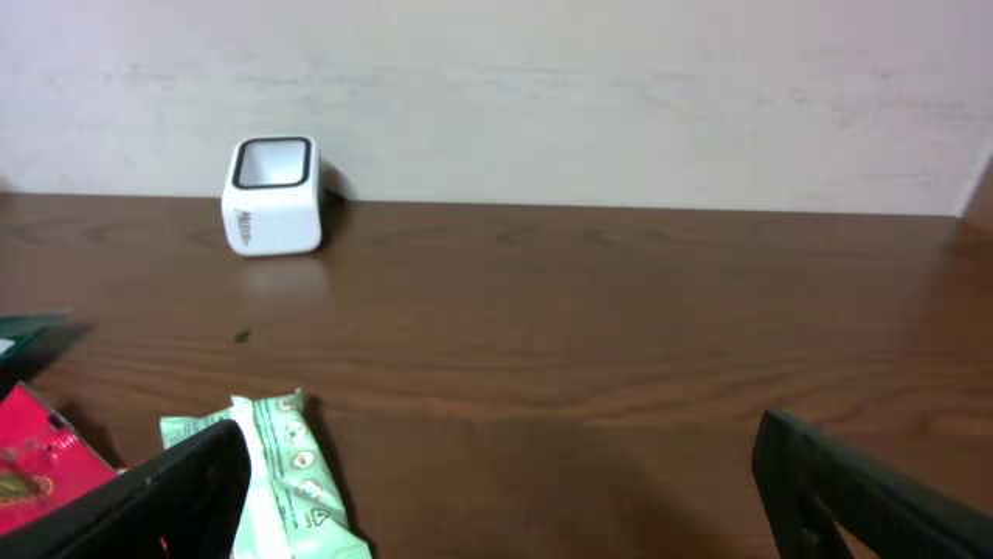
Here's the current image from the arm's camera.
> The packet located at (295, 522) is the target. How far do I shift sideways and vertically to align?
9.2 cm to the left and 12.9 cm down
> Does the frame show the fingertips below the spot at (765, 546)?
No
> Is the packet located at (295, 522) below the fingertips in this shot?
Yes
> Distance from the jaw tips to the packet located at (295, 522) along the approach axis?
Around 9.2 cm
